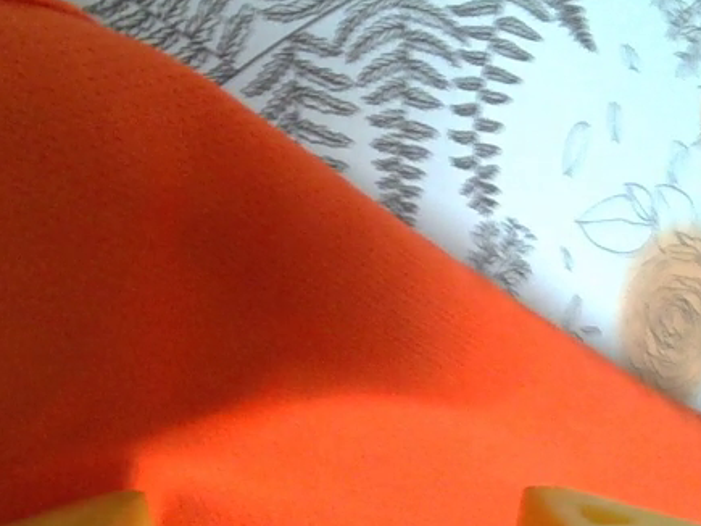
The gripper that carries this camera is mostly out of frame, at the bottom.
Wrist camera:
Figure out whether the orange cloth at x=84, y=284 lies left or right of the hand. left
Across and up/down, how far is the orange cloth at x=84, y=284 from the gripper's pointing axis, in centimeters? left by 3.7 cm; up by 3.2 cm
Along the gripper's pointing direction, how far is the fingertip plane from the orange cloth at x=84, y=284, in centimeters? 1.3 cm
